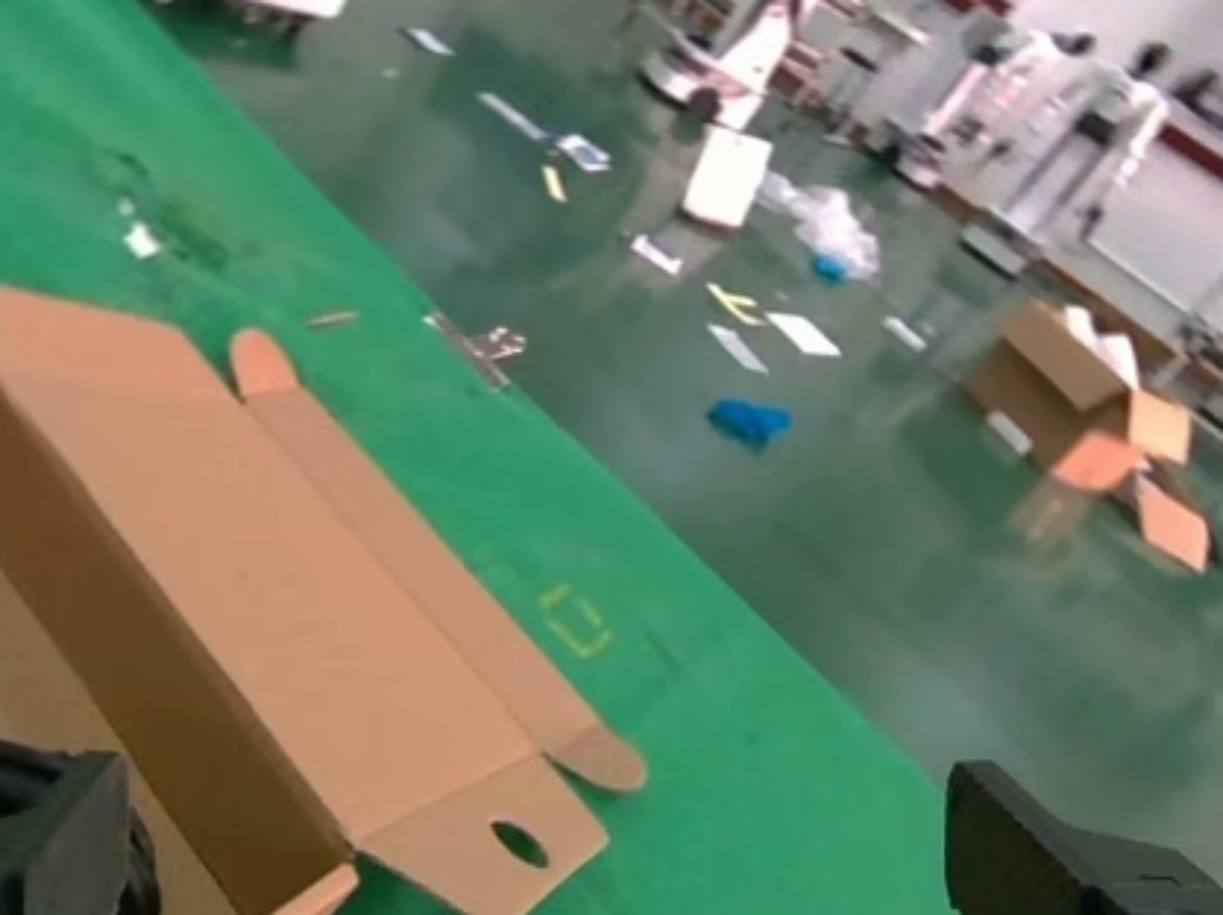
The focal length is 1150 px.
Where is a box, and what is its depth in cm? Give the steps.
Position in the image: (1086, 426)
Opposite edges: (1041, 464), (1112, 367)
Apparent size = √((1112 − 1041)² + (464 − 367)²) = 120 px
True size ≈ 40.5 cm
Depth = focal length × true size / apparent size = 1150 × 40.5 / 120 = 388.1 cm
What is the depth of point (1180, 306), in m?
5.75
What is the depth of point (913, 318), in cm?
467.3
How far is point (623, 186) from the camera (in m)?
4.22
